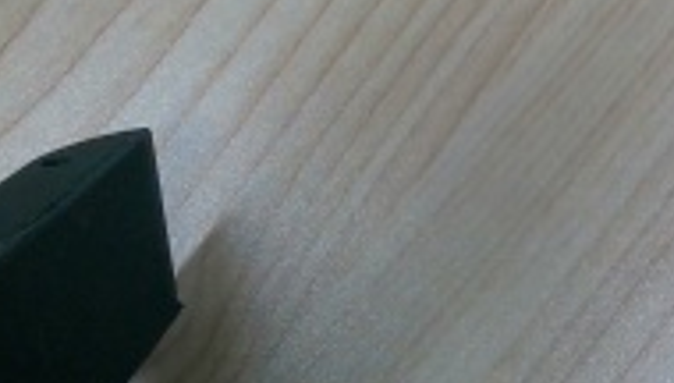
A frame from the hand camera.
**Question:** So how far away from us is the spot at (140, 320) in this picture?
[1] 17.6 centimetres [2] 8.4 centimetres
**Answer:** 2

**Question:** Let me know the depth of the spot at (360, 161).
[1] 3.0 centimetres [2] 5.6 centimetres [3] 1.6 centimetres [4] 10.6 centimetres
**Answer:** 4

**Question:** I want to know how far the spot at (207, 363) is from the camera.
[1] 21.3 centimetres [2] 10.0 centimetres [3] 45.2 centimetres
**Answer:** 2

